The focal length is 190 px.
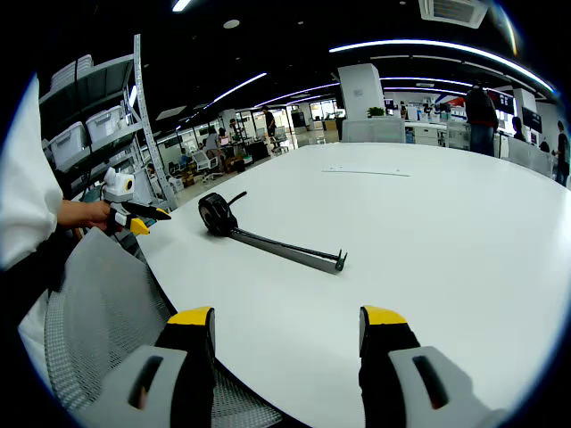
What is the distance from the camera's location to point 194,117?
190.29 inches

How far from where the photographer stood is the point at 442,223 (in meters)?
0.253

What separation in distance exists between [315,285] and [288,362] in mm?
102

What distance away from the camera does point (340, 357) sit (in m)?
0.136

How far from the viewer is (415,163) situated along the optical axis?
54.0 centimetres

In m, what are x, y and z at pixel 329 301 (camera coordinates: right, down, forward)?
(0.046, 0.092, 0.196)

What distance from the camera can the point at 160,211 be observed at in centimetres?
38.7

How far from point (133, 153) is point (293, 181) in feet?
5.216

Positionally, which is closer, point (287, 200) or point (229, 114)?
point (287, 200)

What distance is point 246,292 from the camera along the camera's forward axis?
234 millimetres

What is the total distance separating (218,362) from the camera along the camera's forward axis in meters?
0.149

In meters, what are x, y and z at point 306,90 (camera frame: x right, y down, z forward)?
(0.537, -3.970, 4.757)

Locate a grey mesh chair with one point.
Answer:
[107,321]

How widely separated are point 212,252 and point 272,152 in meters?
5.033

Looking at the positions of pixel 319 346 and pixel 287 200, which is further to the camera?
pixel 287 200

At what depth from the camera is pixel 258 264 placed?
281mm

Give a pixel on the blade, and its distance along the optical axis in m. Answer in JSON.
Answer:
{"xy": [291, 252], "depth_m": 0.280}

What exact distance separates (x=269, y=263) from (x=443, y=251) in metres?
0.265

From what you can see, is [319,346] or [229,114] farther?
[229,114]
